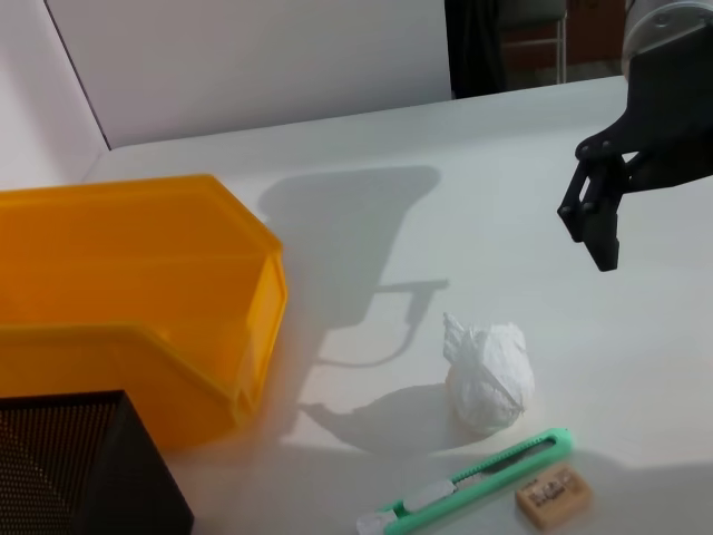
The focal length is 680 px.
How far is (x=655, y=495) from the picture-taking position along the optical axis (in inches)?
13.79

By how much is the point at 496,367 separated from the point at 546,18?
1804 mm

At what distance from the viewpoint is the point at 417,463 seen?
388 mm

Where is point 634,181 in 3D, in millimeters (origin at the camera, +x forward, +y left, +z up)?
(331, -138, 44)

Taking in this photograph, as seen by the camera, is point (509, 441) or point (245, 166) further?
point (245, 166)

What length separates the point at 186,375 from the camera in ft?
1.172

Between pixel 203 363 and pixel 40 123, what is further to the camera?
pixel 40 123

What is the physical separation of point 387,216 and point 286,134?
0.210 metres

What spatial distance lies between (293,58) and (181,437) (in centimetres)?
48.1

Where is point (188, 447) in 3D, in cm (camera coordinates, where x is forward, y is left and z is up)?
(41.9, 9.8, -10.9)

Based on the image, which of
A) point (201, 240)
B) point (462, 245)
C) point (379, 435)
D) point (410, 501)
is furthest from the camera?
point (462, 245)

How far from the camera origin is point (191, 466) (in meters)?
0.413

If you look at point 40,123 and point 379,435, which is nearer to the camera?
point 379,435

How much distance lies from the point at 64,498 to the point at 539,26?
1.915 metres

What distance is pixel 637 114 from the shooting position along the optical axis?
0.303 meters

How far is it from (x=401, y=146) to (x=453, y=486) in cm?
39.3

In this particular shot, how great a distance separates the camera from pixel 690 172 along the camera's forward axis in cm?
31.9

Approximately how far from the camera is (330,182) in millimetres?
646

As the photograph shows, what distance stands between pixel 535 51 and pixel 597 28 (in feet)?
1.051

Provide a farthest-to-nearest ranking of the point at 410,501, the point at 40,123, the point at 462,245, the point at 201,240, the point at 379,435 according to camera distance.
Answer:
the point at 40,123
the point at 462,245
the point at 201,240
the point at 379,435
the point at 410,501

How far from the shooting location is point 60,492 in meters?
0.368

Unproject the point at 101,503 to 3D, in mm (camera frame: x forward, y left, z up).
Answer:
(287, 103, -97)

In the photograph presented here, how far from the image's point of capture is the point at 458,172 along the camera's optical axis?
62.0cm
